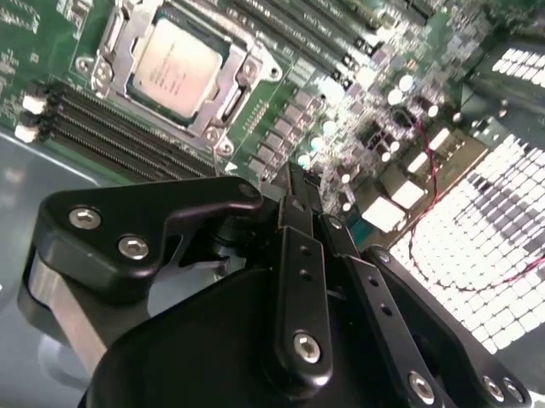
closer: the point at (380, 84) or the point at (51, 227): The point at (51, 227)
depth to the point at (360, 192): 23.1 cm
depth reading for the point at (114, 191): 8.2 cm
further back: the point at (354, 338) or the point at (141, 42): The point at (141, 42)
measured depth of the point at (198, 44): 18.0 cm
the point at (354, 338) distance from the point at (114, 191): 6.8 cm
